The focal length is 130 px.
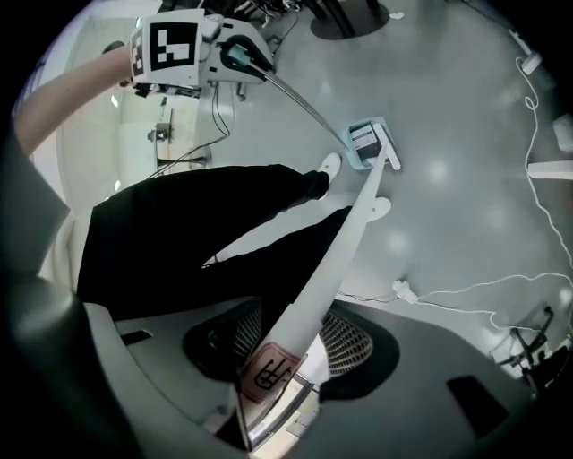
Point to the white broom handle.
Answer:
[345,239]

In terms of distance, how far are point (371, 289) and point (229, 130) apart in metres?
2.00

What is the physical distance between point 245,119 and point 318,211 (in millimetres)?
1145

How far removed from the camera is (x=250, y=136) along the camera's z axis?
1083mm

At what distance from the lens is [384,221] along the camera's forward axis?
64.9cm

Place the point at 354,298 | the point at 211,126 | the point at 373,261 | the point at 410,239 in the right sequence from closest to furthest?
the point at 410,239
the point at 373,261
the point at 354,298
the point at 211,126

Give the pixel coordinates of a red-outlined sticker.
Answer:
(265, 374)

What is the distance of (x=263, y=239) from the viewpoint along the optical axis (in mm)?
1313

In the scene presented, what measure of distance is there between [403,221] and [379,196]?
0.608 feet

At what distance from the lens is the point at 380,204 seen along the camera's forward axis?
62.2cm

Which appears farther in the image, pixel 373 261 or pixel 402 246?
pixel 373 261

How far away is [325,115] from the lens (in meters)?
0.67

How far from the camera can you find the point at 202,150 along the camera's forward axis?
1702mm

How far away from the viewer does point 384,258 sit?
0.69 metres

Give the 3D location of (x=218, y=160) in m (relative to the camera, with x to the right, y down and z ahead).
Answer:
(-0.902, -0.886, 1.504)

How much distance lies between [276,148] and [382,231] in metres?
0.94

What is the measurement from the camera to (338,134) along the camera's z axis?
2.183 ft

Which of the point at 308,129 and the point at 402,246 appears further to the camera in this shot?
the point at 308,129

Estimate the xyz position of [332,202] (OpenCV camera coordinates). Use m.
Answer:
(0.267, -0.174, 0.808)
